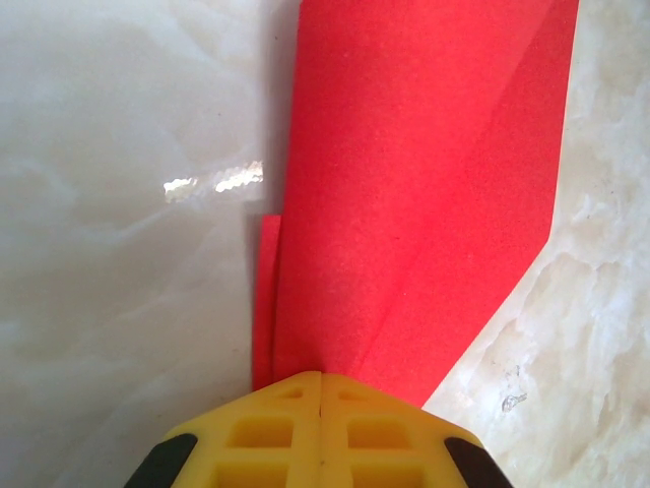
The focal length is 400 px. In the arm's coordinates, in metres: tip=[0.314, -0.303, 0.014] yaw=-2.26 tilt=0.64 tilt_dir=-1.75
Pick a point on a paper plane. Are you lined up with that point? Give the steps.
Paper plane: pixel (406, 203)
Going straight down, the gripper lands at: (316, 388)
Gap right in the image: about 0.020 m
Gap up in the image: about 0.044 m
Image right, in the arm's axes = (cos(yaw), sin(yaw)) = (cos(-2.26), sin(-2.26)) = (-0.636, -0.772)
Image up, in the arm's axes = (-sin(yaw), cos(yaw)) = (0.772, -0.636)
Move = gap right * image right + gap up * image up = 0.020 * (-0.636, -0.772) + 0.044 * (0.772, -0.636) = (0.021, -0.043) m
Goal = tip + move = (0.314, -0.303) + (0.021, -0.043) = (0.335, -0.346) m
Distance to move = sqrt(0.021^2 + (-0.043)^2) = 0.048 m
Lined up (within 0.02 m)? 0.048 >= 0.02, so no
